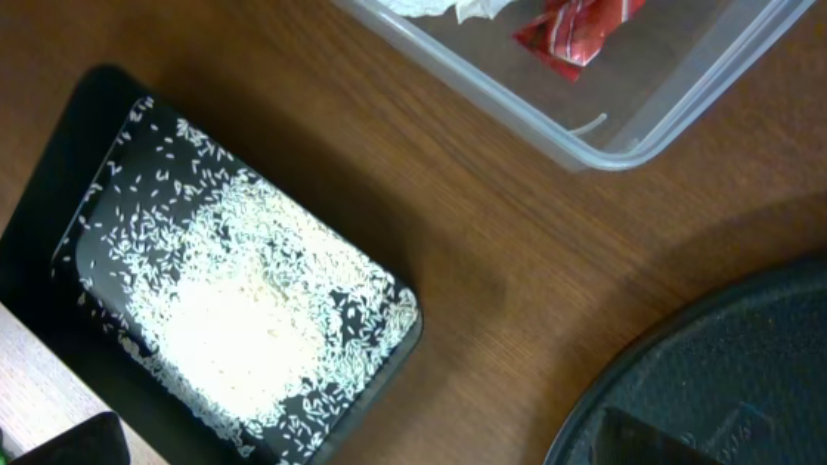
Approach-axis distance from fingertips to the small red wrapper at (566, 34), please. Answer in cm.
~19.4 centimetres
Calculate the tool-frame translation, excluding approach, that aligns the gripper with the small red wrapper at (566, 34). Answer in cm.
right: 10.1 centimetres, then up: 7.2 centimetres
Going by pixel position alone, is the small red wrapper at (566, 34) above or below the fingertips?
above
